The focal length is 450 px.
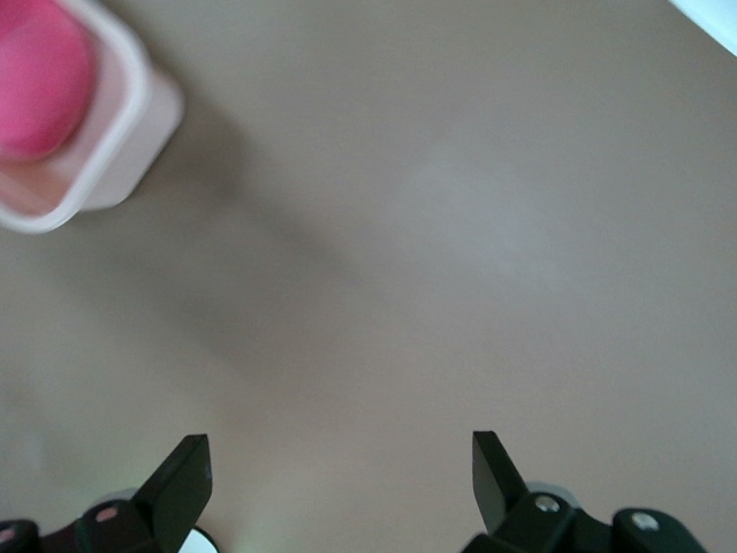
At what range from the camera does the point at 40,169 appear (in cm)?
56.5

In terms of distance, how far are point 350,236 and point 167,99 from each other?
268 mm

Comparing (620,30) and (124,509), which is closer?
(124,509)

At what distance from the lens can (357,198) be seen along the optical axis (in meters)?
0.578

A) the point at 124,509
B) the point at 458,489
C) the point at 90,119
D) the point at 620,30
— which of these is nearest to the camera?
the point at 124,509

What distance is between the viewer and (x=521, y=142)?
551mm

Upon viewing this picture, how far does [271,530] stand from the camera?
67.3 cm

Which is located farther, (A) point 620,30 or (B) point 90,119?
(B) point 90,119

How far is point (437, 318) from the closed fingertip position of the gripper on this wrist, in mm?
445

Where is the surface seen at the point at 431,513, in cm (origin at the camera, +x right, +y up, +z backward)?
(8.8, -34.3, -64.7)

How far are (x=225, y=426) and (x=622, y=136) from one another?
66.0 cm

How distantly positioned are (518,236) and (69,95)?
0.569m

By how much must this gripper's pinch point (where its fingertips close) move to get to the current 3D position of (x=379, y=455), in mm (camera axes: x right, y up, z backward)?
(23, -195, -474)

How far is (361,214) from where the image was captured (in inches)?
22.89

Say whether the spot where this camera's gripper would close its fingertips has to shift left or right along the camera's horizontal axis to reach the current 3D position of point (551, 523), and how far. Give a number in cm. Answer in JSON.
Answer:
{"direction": "right", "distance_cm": 5.0}

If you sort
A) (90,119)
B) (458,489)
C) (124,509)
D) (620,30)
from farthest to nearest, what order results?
(458,489)
(90,119)
(620,30)
(124,509)

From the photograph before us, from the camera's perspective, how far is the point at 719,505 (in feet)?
2.008

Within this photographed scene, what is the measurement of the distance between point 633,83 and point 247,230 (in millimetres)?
515

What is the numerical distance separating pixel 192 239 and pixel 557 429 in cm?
56.4

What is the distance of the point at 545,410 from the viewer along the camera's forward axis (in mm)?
608

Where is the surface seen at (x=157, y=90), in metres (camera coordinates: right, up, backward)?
(-0.230, 0.202, -0.475)

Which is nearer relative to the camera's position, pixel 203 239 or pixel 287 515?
pixel 203 239

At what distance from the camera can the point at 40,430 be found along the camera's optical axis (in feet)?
2.201

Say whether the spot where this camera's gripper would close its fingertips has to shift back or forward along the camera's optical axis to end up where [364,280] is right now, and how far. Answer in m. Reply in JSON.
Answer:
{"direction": "forward", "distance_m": 0.432}

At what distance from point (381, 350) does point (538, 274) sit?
230 millimetres

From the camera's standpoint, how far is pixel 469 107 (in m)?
0.549

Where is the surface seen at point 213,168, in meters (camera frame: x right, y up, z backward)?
(-0.207, 0.144, -0.584)
